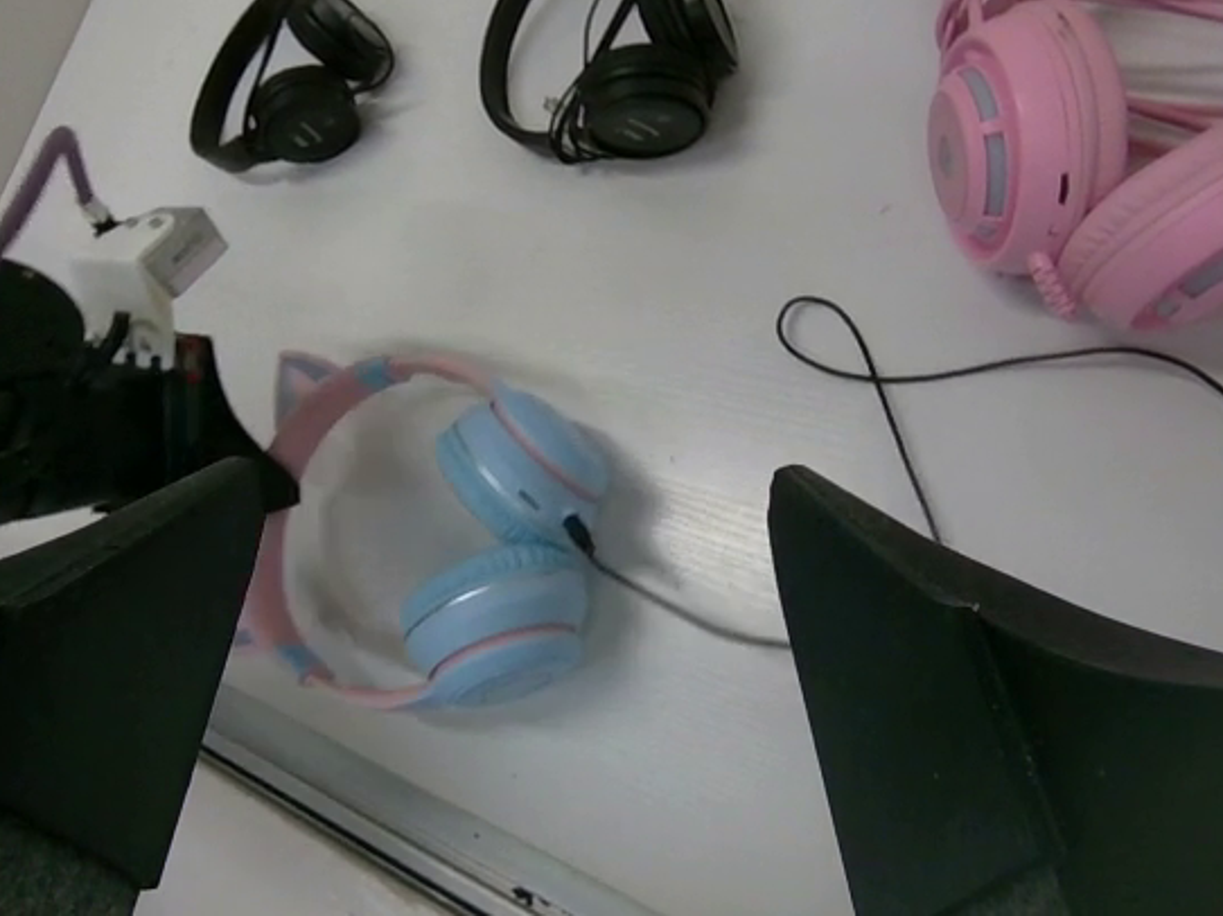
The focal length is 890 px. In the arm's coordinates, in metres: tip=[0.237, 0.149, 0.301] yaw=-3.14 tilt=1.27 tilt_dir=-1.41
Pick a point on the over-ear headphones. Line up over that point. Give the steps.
Over-ear headphones: at (1145, 249)
Going straight down, the gripper lands at: (825, 620)
Offset right in the picture ≈ 0.134 m
Offset up in the picture ≈ 0.112 m
Picture right, in the arm's axes = (cos(yaw), sin(yaw)) = (cos(-3.14), sin(-3.14)) = (-1.000, -0.002)
Picture up, in the arm's axes = (-sin(yaw), cos(yaw)) = (0.002, -1.000)
Move = offset right · picture right + offset up · picture up = 0.134 · (-1.000, -0.002) + 0.112 · (0.002, -1.000) = (-0.134, -0.112) m
Goal = tip + move = (0.237, 0.149) + (-0.134, -0.112) = (0.103, 0.037) m
Length of the move = √((-0.134)² + (-0.112)²) = 0.175 m
Lined up already (within 0.02 m)? 0.175 ≥ 0.02, so no
